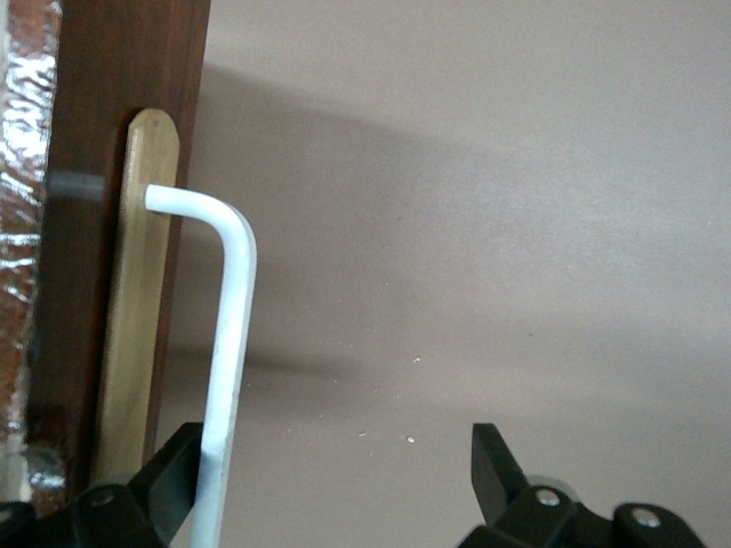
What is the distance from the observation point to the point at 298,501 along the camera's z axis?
0.295 meters

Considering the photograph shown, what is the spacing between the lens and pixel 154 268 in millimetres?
137

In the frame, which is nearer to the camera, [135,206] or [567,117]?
[135,206]

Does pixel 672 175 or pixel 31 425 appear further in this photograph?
pixel 672 175

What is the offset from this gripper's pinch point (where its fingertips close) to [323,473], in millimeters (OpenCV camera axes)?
(-20, 67, 130)

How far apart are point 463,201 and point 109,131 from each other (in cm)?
20.9

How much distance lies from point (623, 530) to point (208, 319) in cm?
24.6

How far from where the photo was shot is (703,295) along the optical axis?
0.958 feet

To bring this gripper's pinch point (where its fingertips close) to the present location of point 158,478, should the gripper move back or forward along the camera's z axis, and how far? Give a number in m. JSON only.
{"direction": "back", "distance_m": 0.049}

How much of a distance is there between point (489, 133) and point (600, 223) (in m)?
0.093

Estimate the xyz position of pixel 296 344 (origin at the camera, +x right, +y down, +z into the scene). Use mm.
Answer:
(-47, 42, 286)

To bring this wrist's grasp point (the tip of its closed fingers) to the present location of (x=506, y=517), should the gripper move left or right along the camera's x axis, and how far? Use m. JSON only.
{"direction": "right", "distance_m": 0.040}

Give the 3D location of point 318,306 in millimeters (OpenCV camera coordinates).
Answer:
(-33, 18, 284)

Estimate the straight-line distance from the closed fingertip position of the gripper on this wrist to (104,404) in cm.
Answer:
8.0

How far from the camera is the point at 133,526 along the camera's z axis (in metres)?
0.088

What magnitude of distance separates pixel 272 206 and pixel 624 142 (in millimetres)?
227

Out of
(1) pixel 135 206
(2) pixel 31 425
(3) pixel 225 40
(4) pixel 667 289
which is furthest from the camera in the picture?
(4) pixel 667 289

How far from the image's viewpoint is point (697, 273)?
290mm

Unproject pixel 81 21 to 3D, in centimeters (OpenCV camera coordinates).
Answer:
(-6.4, -5.8, 9.8)

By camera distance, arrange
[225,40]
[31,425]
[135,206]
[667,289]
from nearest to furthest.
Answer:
[31,425], [135,206], [225,40], [667,289]

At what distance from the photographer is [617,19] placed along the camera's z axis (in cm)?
27.3

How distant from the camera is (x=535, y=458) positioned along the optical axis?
29.9cm

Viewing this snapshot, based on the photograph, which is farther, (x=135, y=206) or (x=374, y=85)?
(x=374, y=85)

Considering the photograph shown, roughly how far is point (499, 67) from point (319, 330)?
200 mm

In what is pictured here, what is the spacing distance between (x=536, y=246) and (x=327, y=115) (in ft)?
0.512

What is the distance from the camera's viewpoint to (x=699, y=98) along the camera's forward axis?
280 mm

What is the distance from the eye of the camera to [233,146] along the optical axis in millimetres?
272
